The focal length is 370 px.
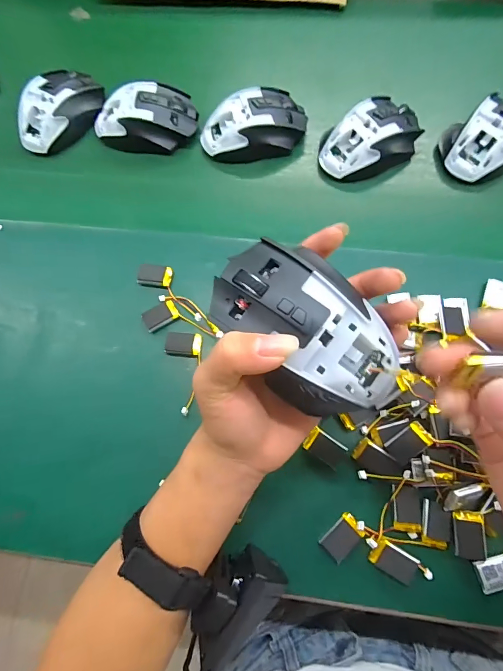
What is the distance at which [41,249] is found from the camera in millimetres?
389

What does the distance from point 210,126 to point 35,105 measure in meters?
0.198

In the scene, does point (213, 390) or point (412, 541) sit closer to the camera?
point (213, 390)

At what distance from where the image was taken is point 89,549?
0.980ft

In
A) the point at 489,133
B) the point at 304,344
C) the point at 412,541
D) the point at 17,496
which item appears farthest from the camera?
the point at 489,133

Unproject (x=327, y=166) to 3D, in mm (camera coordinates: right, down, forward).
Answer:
(83, -182, 403)

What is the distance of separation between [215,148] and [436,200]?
258 mm

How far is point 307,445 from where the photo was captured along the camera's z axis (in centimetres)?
30.6

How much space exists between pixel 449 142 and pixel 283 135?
0.584 feet

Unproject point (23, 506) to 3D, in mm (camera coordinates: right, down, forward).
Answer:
(-190, 142, 310)

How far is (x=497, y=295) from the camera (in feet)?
1.100

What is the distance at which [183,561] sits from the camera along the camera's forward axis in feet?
0.765

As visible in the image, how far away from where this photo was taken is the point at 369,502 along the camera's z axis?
0.294 meters

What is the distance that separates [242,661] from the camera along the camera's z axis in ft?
1.283

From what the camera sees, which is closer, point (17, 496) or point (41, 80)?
point (17, 496)

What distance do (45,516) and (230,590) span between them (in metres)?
0.173

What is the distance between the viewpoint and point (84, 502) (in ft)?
1.035

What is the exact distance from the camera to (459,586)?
27.5 centimetres

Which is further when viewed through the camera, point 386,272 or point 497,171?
point 497,171

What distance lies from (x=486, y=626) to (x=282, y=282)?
0.969 feet

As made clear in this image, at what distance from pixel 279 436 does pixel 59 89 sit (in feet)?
1.501

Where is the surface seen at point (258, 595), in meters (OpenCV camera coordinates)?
(0.004, 0.164, 0.235)

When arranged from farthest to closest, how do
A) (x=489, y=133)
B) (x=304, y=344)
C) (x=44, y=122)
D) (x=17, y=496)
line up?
(x=44, y=122), (x=489, y=133), (x=17, y=496), (x=304, y=344)
